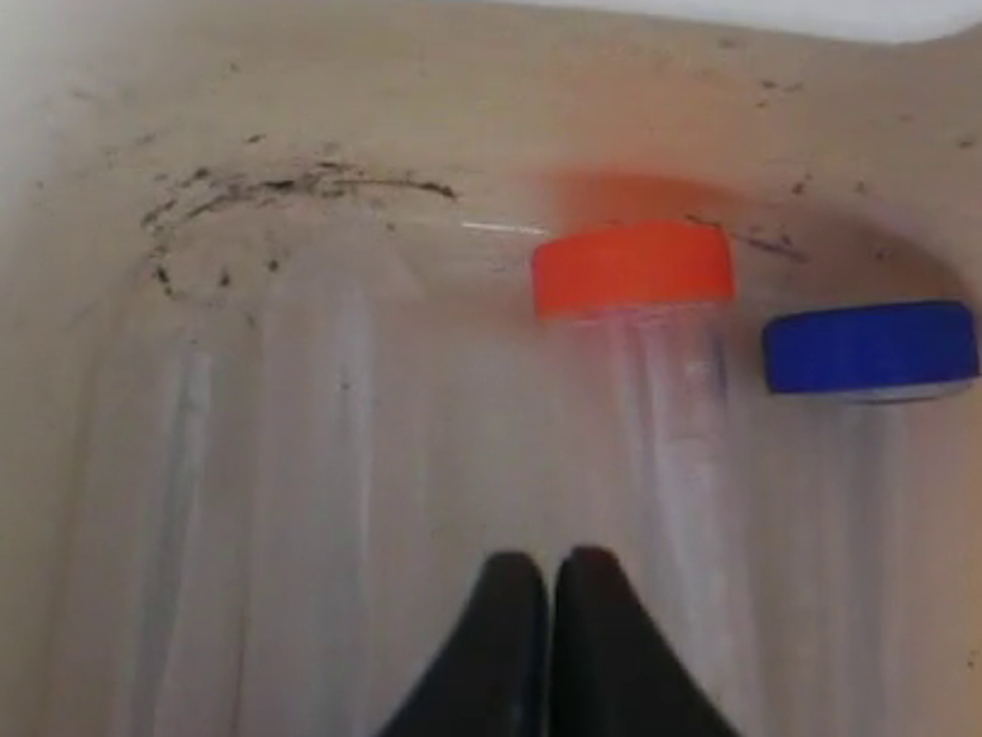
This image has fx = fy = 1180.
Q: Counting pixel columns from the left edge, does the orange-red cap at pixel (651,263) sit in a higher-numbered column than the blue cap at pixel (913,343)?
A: no
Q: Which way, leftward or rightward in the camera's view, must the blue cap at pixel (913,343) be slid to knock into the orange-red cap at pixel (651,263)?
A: leftward
